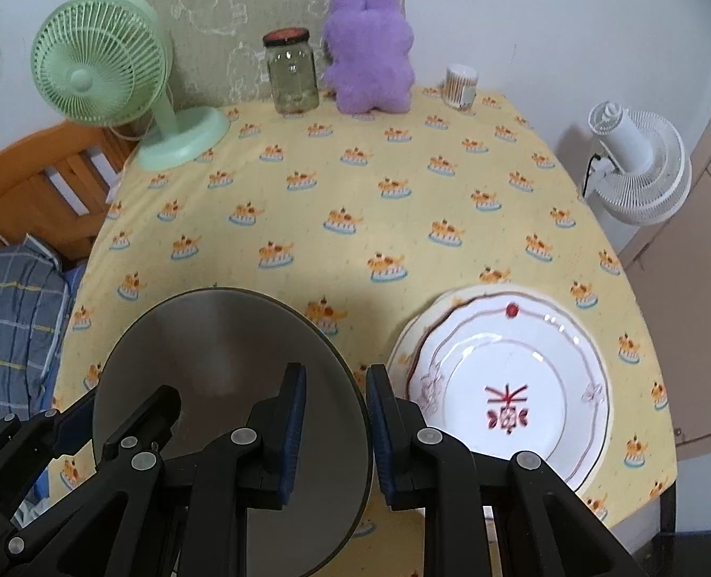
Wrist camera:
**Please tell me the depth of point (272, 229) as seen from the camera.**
Somewhere near 352 mm.

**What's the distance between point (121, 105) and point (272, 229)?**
That's roughly 269 mm.

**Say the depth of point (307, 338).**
That's 119 mm.

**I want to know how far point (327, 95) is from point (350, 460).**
They're about 572 mm apart.

